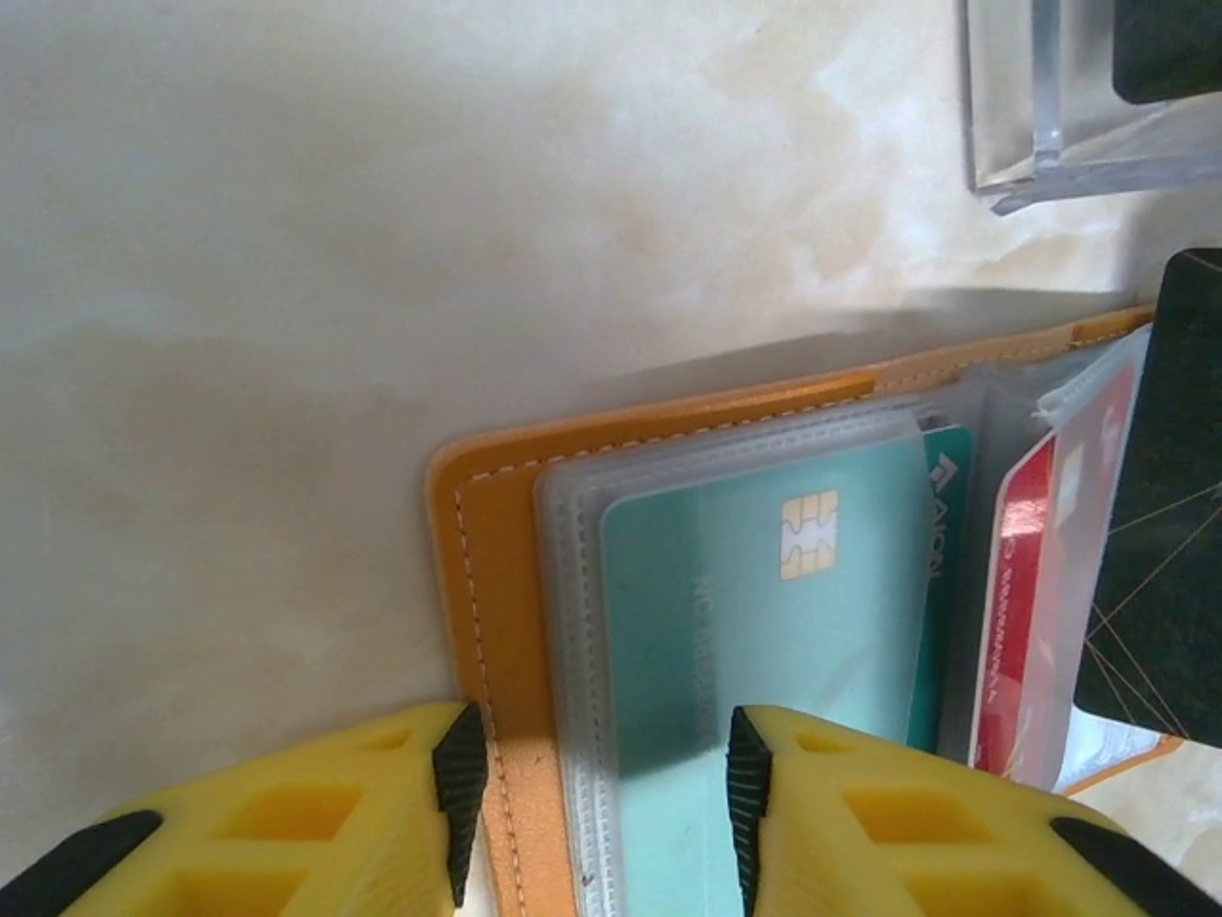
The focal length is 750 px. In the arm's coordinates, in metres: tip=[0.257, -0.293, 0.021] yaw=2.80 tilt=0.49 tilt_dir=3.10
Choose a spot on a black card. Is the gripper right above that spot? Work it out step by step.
Black card: pixel (1152, 658)
Spot straight below the gripper: (604, 739)
Offset right in the image ≈ 0.101 m
Offset up in the image ≈ -0.011 m (measured parallel to the ground, though from here the point appears above the landing spot)
Image right, in the arm's axes = (cos(yaw), sin(yaw)) = (cos(2.80), sin(2.80)) = (-0.942, 0.335)
Image up, in the arm's axes = (-sin(yaw), cos(yaw)) = (-0.335, -0.942)
Move = offset right × image right + offset up × image up = 0.101 × (-0.942, 0.335) + (-0.011) × (-0.335, -0.942) = (-0.091, 0.044) m
Target = tip + move = (0.257, -0.293) + (-0.091, 0.044) = (0.166, -0.249) m
Distance to move = √((-0.091)² + 0.044²) = 0.101 m
Lined up (within 0.02 m)? 0.101 ≥ 0.02, so no
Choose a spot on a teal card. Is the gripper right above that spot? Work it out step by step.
Teal card: pixel (774, 583)
Spot straight below the gripper: (604, 739)
Offset right in the image ≈ 0.021 m
Offset up in the image ≈ 0.018 m
Image right, in the arm's axes = (cos(yaw), sin(yaw)) = (cos(2.80), sin(2.80)) = (-0.942, 0.335)
Image up, in the arm's axes = (-sin(yaw), cos(yaw)) = (-0.335, -0.942)
Move = offset right × image right + offset up × image up = 0.021 × (-0.942, 0.335) + 0.018 × (-0.335, -0.942) = (-0.026, -0.010) m
Target = tip + move = (0.257, -0.293) + (-0.026, -0.010) = (0.231, -0.303) m
Distance to move = √((-0.026)² + (-0.010)²) = 0.028 m
Lined up (within 0.02 m)? 0.028 ≥ 0.02, so no
